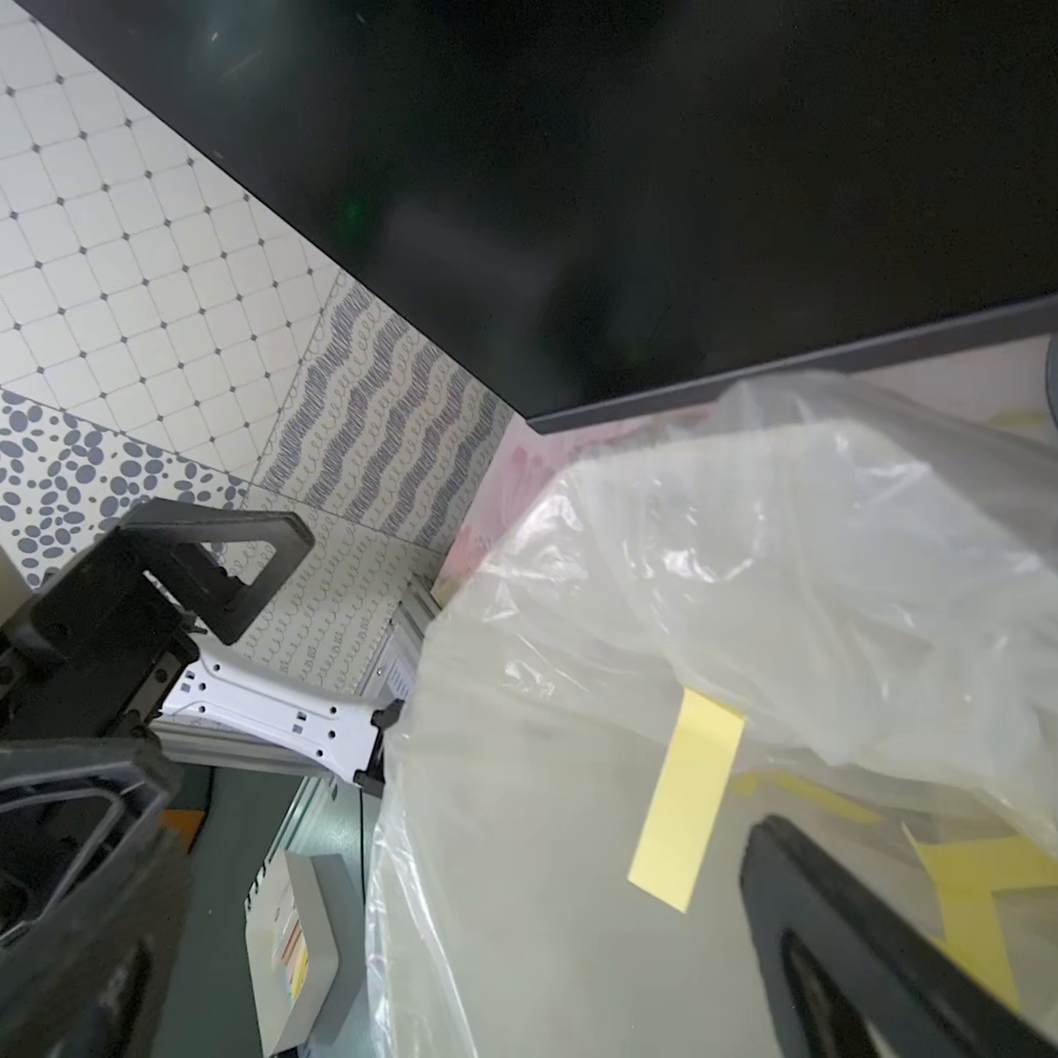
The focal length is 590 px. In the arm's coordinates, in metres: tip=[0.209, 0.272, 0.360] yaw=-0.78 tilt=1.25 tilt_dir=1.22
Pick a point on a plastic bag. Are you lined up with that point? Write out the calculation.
Plastic bag: at (945, 575)
Spot straight below the gripper: (990, 912)
Error right in the image ≈ 0.060 m, ignoring height (the point only appears left of the landing spot because of the viewpoint)
Error up in the image ≈ 0.056 m
Image right, in the arm's axes = (cos(yaw), sin(yaw)) = (cos(-0.78), sin(-0.78)) = (0.711, -0.703)
Image up, in the arm's axes = (-sin(yaw), cos(yaw)) = (0.703, 0.711)
Move = error right × image right + error up × image up = 0.060 × (0.711, -0.703) + 0.056 × (0.703, 0.711) = (0.082, -0.002) m
Goal = tip + move = (0.209, 0.272) + (0.082, -0.002) = (0.291, 0.270) m
Distance to move = √(0.082² + (-0.002)²) = 0.082 m
Lined up (within 0.02 m)? 0.082 ≥ 0.02, so no
